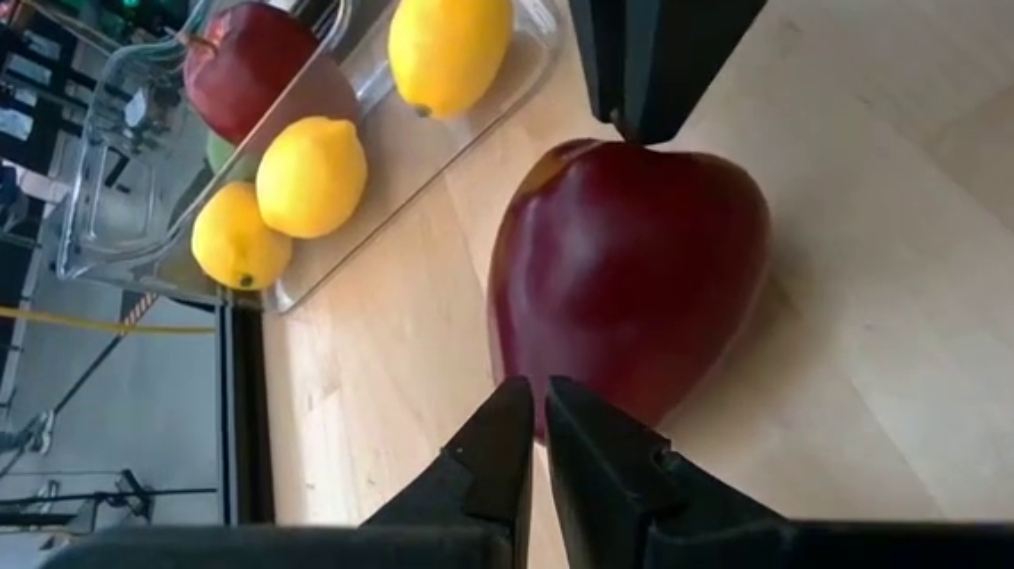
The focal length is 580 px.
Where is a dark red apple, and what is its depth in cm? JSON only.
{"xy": [631, 243], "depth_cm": 13.0}
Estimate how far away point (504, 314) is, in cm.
15.0
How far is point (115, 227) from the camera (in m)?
0.306
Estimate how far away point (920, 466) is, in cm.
13.1
